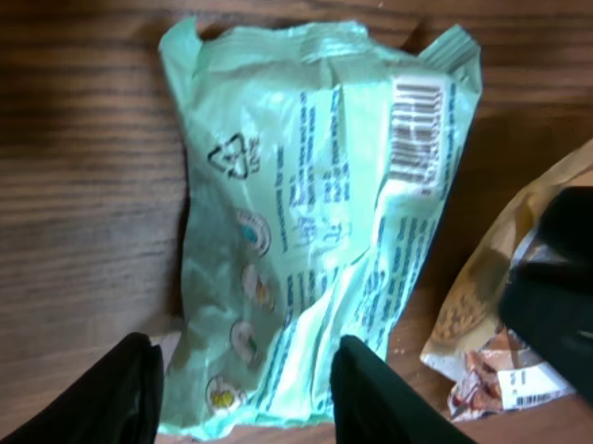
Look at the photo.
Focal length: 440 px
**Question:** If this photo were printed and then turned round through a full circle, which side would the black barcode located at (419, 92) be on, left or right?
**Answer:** right

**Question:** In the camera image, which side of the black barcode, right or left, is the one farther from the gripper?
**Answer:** right

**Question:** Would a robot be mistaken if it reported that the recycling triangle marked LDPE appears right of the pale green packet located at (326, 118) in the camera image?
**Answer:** yes

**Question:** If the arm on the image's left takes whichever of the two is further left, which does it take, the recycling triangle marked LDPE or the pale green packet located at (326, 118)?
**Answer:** the recycling triangle marked LDPE

